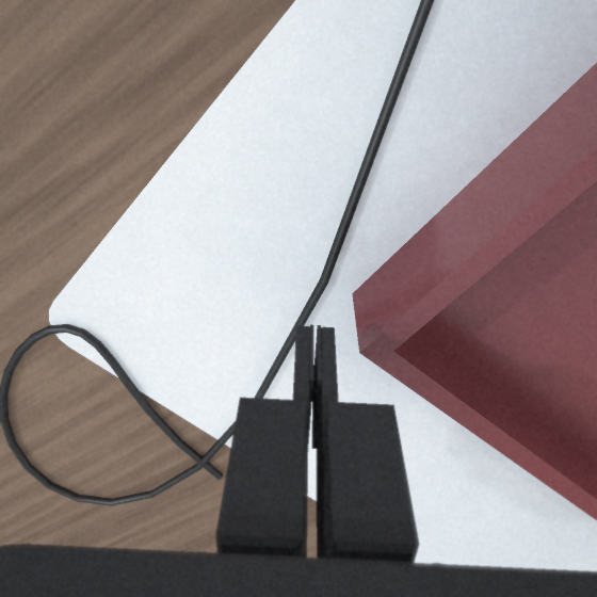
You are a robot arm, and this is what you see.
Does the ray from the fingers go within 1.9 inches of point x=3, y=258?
no
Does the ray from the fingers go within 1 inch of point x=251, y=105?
no
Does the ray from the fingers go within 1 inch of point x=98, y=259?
no
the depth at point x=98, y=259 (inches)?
7.0 inches
